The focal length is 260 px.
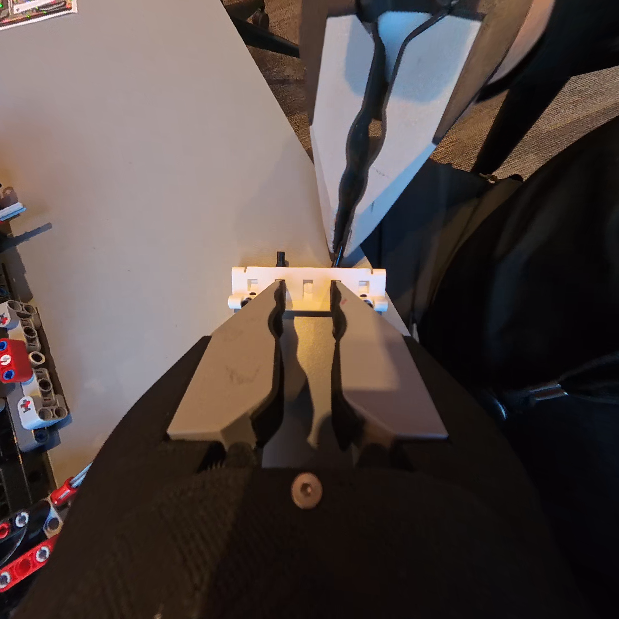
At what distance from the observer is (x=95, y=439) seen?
139 mm

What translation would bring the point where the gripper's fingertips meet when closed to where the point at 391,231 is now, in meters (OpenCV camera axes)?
(0.085, -0.064, 0.114)

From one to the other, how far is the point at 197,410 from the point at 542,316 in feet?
0.586

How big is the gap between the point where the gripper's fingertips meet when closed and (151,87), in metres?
0.199

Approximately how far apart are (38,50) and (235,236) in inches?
9.27

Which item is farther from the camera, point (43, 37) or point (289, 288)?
point (43, 37)

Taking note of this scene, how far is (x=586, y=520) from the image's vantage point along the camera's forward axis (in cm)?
12.9

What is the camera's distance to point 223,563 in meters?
0.041

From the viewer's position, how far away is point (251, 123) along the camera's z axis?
0.614 ft

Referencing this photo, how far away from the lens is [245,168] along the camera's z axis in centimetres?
17.8

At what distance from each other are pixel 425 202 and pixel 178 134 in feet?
0.769

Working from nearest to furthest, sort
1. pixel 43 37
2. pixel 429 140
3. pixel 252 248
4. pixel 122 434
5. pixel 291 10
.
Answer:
pixel 122 434 < pixel 429 140 < pixel 252 248 < pixel 43 37 < pixel 291 10

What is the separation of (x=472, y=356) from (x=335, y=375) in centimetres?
14.4

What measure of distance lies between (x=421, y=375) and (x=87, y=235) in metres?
0.210

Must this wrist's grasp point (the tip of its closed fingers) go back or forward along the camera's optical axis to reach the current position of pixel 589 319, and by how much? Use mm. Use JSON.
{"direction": "back", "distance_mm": 25}

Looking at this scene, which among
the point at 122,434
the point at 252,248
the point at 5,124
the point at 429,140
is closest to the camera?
the point at 122,434

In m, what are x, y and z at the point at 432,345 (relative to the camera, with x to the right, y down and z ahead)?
(0.106, 0.031, 0.223)

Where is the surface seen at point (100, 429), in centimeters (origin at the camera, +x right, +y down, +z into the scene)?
(-11.2, 6.5, 14.0)

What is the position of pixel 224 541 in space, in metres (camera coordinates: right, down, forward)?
(-0.014, 0.039, 0.043)

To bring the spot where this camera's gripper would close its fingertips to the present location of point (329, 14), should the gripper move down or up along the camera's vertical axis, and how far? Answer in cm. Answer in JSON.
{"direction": "up", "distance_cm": 11.5}

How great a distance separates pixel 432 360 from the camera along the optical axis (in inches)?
3.30

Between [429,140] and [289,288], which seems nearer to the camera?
[429,140]

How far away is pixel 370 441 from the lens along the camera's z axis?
68 millimetres

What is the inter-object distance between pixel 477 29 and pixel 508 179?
0.243 metres

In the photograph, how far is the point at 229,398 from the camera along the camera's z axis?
72 mm

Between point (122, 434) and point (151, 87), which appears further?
point (151, 87)

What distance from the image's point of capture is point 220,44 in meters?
0.206
